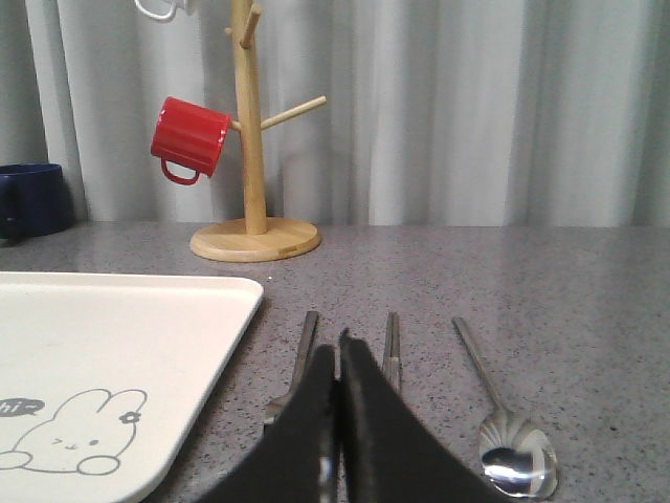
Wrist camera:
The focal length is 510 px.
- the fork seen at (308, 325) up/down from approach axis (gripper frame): down by 13.2 cm
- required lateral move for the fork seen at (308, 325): left
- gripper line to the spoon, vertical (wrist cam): down by 11.7 cm
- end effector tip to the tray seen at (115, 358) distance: 28.3 cm
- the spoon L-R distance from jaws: right by 8.7 cm
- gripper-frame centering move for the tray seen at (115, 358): left by 15.1 cm / down by 12.8 cm
